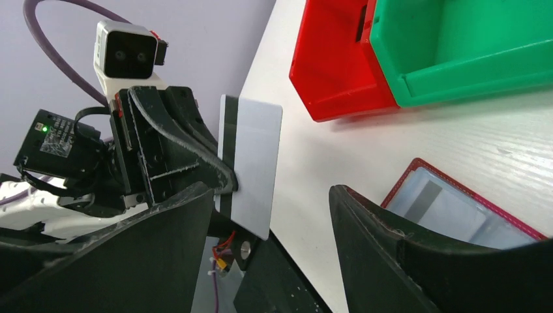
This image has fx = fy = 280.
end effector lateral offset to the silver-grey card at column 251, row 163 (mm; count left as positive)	+12
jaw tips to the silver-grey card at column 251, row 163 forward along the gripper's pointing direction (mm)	29
